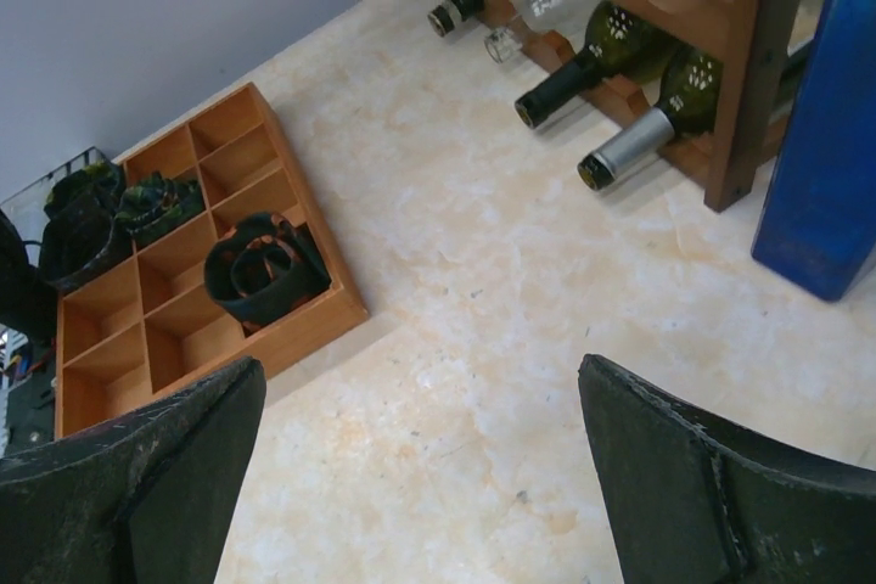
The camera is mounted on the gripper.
<question>Suppose the picture were reflected as in a mirror. Where would the gripper sit relative to the green wine bottle at (680, 116), left or right?
A. left
B. right</question>
<answer>B</answer>
<question>Say someone nudges the wooden compartment tray at (146, 337) straight away from the middle of the picture. Would it slide right or left?
A. right
B. left</question>
<answer>B</answer>
<question>To centre the green wine bottle at (680, 116) by trimming the frame, which side should I trim, right or left?
A. left
B. right</question>
<answer>A</answer>
